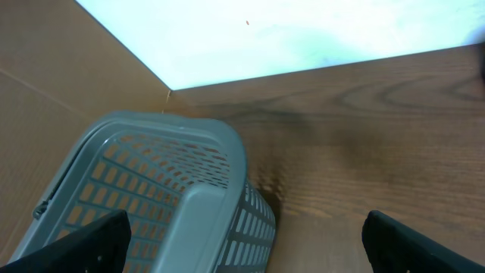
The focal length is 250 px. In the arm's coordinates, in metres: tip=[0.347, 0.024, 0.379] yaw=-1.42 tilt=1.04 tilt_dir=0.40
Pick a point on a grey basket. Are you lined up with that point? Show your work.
Grey basket: pixel (154, 165)
Where the gripper would land if lowered vertically: (333, 268)
Gap right in the picture ≈ -0.287 m
Gap up in the picture ≈ 0.171 m
Picture right, in the arm's axes = (cos(yaw), sin(yaw)) = (cos(-1.42), sin(-1.42)) = (0.150, -0.989)
Picture up, in the arm's axes = (-sin(yaw), cos(yaw)) = (0.989, 0.150)
Move = gap right × picture right + gap up × picture up = -0.287 × (0.150, -0.989) + 0.171 × (0.989, 0.150) = (0.126, 0.309) m
Goal = tip + move = (0.347, 0.024) + (0.126, 0.309) = (0.473, 0.333) m
Length of the move = √(0.126² + 0.309²) = 0.334 m
Lined up (within 0.02 m)? 0.334 ≥ 0.02, so no
